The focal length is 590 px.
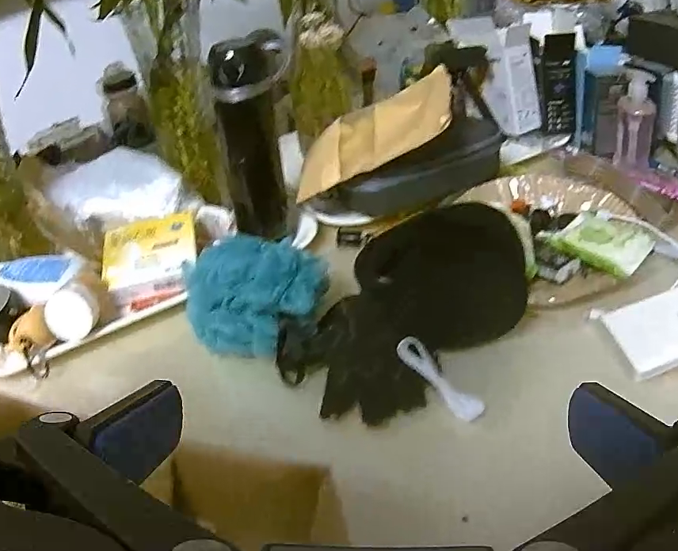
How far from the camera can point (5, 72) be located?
1.006m

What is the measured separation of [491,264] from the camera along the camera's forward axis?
1.606 feet

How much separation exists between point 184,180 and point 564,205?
448 millimetres

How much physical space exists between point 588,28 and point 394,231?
0.482 meters

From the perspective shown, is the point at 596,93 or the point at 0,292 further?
the point at 596,93

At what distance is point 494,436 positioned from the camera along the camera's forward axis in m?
0.433

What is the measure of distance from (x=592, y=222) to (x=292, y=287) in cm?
32.5

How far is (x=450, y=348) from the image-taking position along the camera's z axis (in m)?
0.506

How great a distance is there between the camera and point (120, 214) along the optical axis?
0.663 meters

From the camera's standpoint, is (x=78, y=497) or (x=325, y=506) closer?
(x=78, y=497)

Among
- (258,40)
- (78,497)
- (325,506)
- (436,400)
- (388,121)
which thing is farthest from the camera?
(388,121)

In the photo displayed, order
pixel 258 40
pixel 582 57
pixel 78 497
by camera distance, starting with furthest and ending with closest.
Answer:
pixel 582 57 > pixel 258 40 > pixel 78 497

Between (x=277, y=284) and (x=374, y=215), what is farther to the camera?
(x=374, y=215)

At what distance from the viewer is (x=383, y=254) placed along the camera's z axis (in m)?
0.517

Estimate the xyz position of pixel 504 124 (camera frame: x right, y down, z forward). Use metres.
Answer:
(0.239, -0.218, 0.816)

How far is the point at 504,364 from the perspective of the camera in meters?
0.492

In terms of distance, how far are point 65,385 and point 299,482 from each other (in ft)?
1.246

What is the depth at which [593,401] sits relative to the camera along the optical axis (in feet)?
0.372

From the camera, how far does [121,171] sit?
27.34 inches

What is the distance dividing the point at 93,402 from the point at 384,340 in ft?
0.893

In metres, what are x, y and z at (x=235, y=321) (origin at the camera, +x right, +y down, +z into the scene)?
(-0.089, 0.040, 0.508)

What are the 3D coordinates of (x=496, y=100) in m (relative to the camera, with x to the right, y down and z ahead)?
(0.225, -0.250, 0.806)

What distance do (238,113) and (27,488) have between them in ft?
1.771
